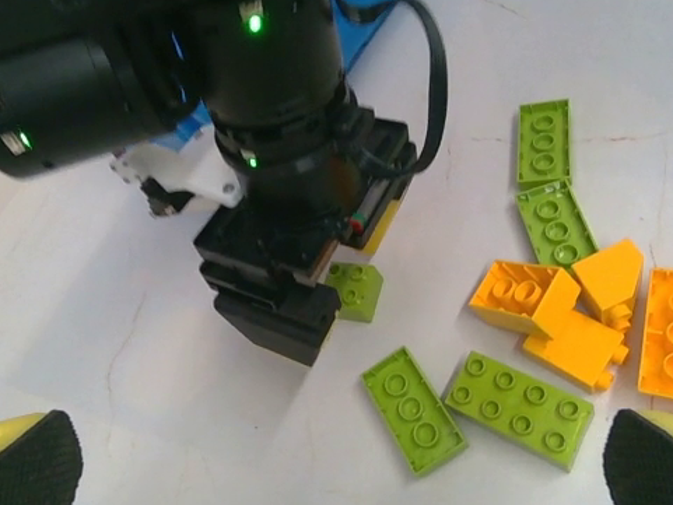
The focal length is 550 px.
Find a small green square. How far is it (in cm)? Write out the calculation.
Location: (356, 281)
Edges: (348, 319), (356, 264)
Size in pixels = sqrt((356 - 348)^2 + (319 - 264)^2) = 56 px
True size ≈ 3.4 cm
Depth = focal length * true size / size in pixels = 550 * 3.4 / 56 = 33.4 cm
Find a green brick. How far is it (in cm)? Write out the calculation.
Location: (424, 431)
Edges: (381, 362), (443, 462)
Size in pixels = sqrt((443 - 381)^2 + (462 - 362)^2) = 118 px
True size ≈ 6.5 cm
Depth = focal length * true size / size in pixels = 550 * 6.5 / 118 = 30.3 cm
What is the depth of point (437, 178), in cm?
38.3
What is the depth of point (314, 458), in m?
0.315
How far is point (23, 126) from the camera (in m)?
0.177
